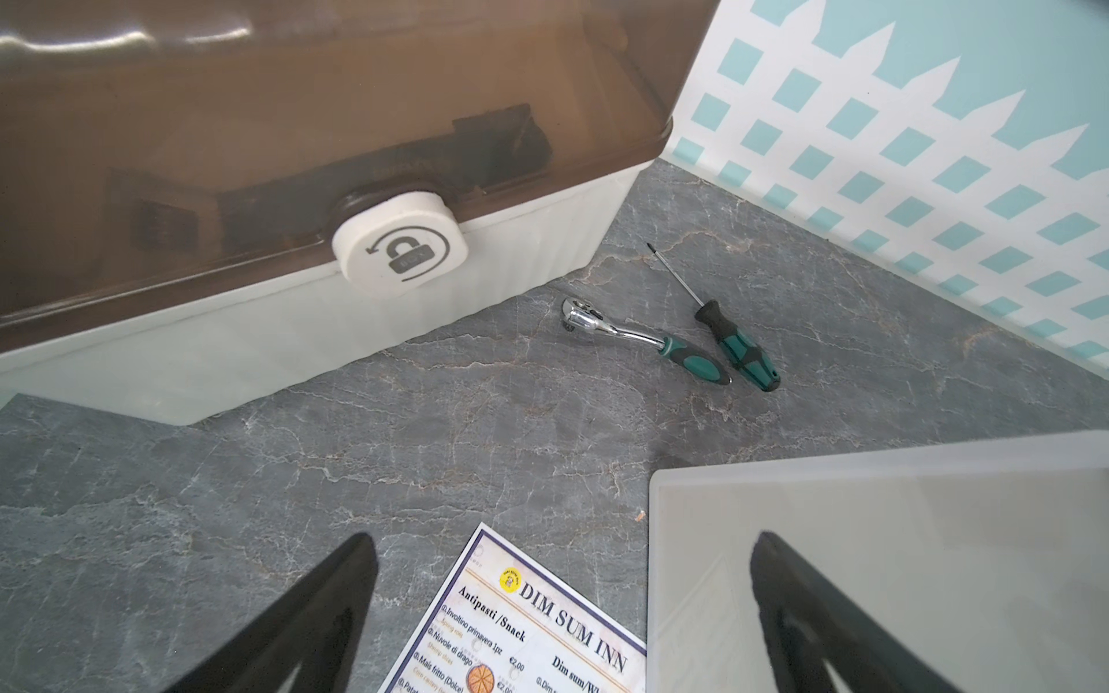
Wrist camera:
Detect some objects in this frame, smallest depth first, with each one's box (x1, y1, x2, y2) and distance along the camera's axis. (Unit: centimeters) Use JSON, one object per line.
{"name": "paper menu", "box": [378, 524, 646, 693], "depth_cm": 23.7}
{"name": "green ratchet wrench", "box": [562, 297, 731, 385], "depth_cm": 30.7}
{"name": "green screwdriver", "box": [647, 243, 781, 392], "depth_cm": 32.7}

